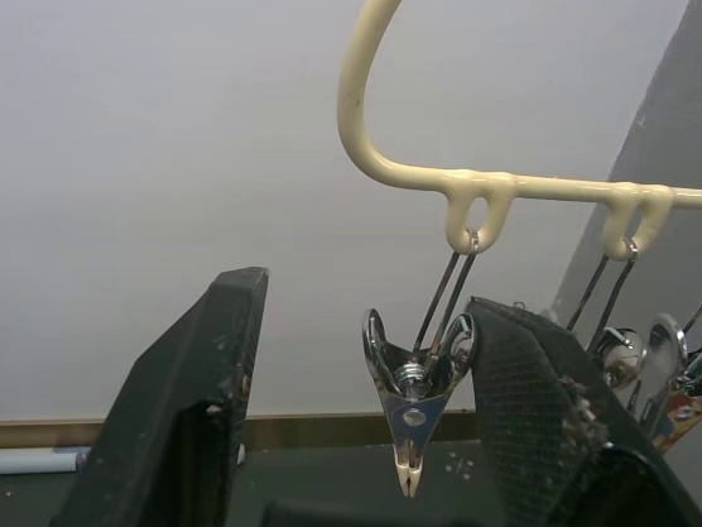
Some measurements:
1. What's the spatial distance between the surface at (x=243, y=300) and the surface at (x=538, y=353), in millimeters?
about 47 millimeters
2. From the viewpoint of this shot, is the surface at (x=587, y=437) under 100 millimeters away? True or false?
true
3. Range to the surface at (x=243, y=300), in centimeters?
about 8.0 centimeters
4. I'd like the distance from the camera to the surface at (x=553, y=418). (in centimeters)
about 7.1 centimeters
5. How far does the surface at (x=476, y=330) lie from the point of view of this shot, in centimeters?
about 10.3 centimeters
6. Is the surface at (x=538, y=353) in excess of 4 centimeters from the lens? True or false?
true
